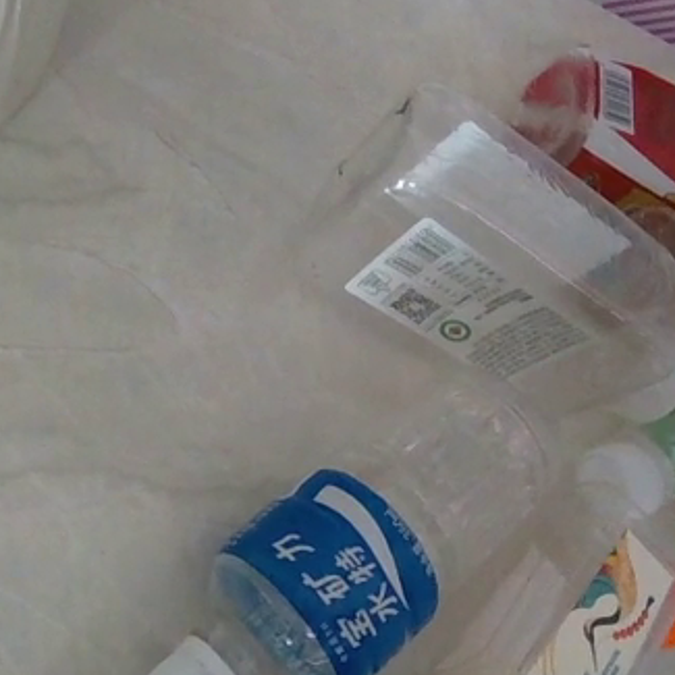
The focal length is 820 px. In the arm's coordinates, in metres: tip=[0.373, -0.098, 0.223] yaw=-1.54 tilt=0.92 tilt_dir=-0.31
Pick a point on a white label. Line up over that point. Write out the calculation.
White label: pixel (430, 281)
Going straight down, the gripper lands at: (47, 662)
Gap right in the image ≈ 0.121 m
Gap up in the image ≈ 0.134 m
Image right, in the arm's axes = (cos(yaw), sin(yaw)) = (cos(-1.54), sin(-1.54)) = (0.031, -1.000)
Image up, in the arm's axes = (-sin(yaw), cos(yaw)) = (1.000, 0.031)
Move = gap right × image right + gap up × image up = 0.121 × (0.031, -1.000) + 0.134 × (1.000, 0.031) = (0.138, -0.117) m
Goal = tip + move = (0.373, -0.098) + (0.138, -0.117) = (0.511, -0.215) m
Distance to move = √(0.138² + (-0.117)²) = 0.181 m
Lined up before the move (within 0.02 m)? 0.181 ≥ 0.02, so no
